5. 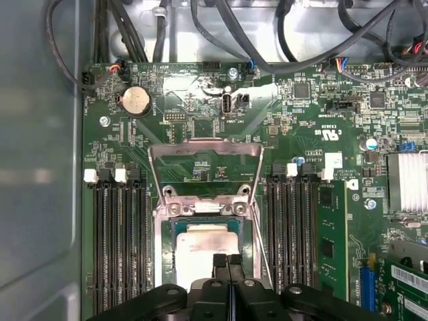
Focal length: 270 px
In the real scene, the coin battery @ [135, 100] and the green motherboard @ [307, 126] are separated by 12.7 centimeters, point to point.
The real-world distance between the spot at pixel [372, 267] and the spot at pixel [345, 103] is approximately 11.7 centimeters.
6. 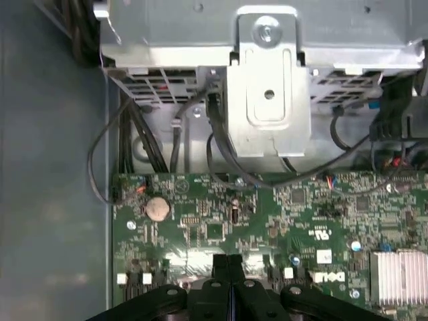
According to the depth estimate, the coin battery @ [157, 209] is 22.4 centimeters from the camera.
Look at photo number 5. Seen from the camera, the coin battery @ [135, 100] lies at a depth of 18.9 centimeters.
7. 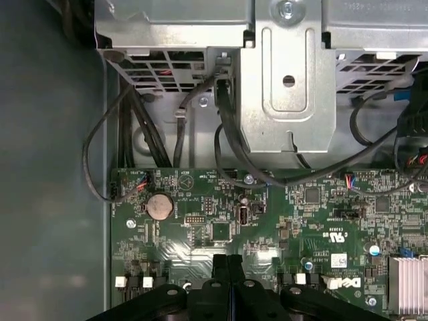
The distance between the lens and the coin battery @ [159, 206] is 20.6 centimeters.
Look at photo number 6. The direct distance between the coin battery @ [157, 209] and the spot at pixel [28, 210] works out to 11.4 centimeters.
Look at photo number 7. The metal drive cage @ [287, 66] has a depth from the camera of 13.2 centimeters.
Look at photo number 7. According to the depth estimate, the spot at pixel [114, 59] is 14.6 centimeters from the camera.
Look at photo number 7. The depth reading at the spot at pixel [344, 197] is 21.4 centimeters.
